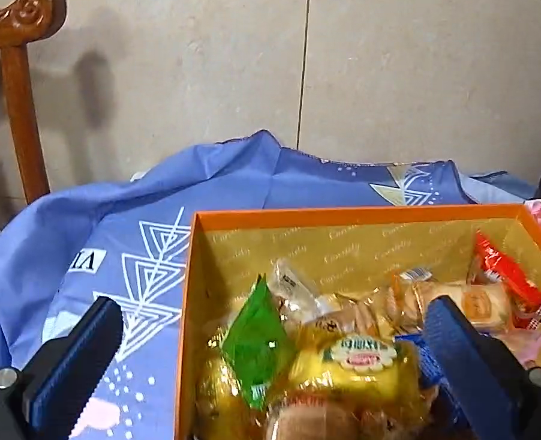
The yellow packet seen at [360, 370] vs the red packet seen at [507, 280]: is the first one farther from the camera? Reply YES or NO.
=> NO
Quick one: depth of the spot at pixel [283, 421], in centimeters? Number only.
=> 19.1
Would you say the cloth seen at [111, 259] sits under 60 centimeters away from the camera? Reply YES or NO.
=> YES
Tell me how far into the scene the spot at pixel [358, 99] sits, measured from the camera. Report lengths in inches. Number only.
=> 18.2
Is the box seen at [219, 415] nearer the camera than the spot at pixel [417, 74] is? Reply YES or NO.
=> YES
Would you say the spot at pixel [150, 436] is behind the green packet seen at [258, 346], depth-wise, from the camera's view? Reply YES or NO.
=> YES
